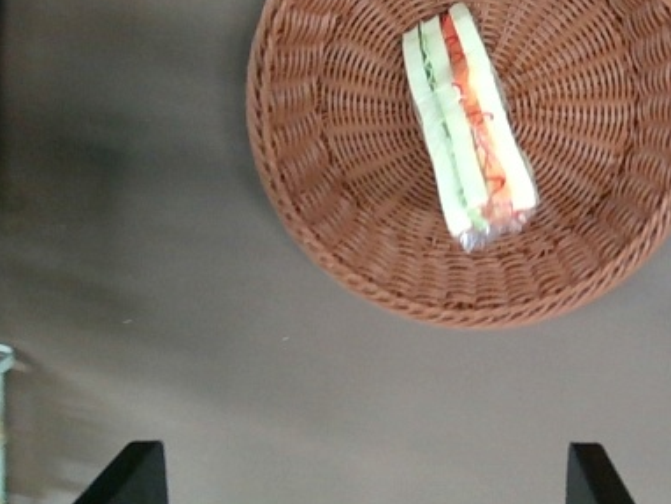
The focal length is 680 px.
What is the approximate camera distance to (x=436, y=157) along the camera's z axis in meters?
0.392

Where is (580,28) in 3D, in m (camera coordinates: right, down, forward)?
(0.160, -0.146, 0.424)

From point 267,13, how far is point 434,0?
0.109 metres

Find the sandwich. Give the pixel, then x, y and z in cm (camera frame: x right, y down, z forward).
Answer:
(468, 129), at (7.7, -7.1, 38.8)

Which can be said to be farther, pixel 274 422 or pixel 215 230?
pixel 274 422

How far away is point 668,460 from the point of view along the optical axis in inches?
21.40

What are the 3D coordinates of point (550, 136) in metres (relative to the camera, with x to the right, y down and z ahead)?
(0.148, -0.080, 0.452)

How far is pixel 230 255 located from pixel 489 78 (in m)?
0.260

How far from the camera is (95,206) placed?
1.858 feet

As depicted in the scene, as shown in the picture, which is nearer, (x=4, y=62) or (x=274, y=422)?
(x=4, y=62)

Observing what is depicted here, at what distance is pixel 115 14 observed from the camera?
1.654 ft

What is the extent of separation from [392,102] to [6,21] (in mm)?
289

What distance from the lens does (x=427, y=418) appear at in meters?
0.576

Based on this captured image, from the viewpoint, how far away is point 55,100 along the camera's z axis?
53.9cm

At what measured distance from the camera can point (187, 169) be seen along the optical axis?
53.8cm

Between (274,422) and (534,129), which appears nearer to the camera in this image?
(534,129)

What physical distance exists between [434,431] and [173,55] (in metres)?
0.365

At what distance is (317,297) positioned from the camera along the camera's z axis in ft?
1.823

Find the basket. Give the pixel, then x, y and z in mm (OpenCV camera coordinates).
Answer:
[612,67], at (183, -122, 429)
